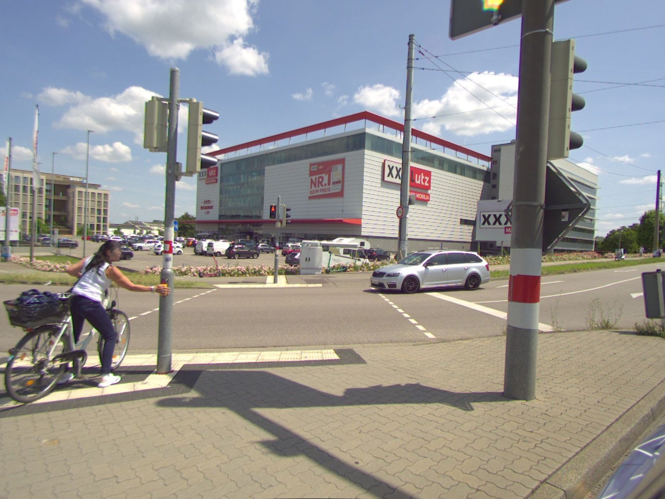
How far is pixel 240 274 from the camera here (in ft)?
69.0

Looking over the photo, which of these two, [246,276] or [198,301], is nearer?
[198,301]

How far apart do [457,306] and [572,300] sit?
387 centimetres

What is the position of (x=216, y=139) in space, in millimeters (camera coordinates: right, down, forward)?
(-1416, -1280, 4952)

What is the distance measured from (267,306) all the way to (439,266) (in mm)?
6824

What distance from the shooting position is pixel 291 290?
47.7ft

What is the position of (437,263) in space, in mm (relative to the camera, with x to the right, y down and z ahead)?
(3626, 480, 14434)

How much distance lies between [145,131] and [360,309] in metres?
6.64

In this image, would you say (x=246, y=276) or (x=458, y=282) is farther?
(x=246, y=276)

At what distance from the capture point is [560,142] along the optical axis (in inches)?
163

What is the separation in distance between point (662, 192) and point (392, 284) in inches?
2401

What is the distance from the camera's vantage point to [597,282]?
17470 millimetres

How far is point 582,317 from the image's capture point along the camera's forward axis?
9.18 meters

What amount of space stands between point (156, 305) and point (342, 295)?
557 cm

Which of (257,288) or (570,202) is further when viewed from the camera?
(257,288)

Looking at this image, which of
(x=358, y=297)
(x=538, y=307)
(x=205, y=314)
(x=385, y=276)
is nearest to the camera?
(x=205, y=314)

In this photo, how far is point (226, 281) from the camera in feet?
56.2

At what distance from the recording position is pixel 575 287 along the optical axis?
15587 mm

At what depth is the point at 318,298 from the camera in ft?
39.8

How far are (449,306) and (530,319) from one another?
7.14ft

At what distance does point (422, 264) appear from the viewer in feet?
46.8

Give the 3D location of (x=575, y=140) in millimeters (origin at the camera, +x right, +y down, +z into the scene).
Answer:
(2422, -1046, 4214)

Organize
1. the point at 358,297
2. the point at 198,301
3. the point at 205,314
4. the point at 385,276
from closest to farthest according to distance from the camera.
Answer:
the point at 205,314
the point at 198,301
the point at 358,297
the point at 385,276
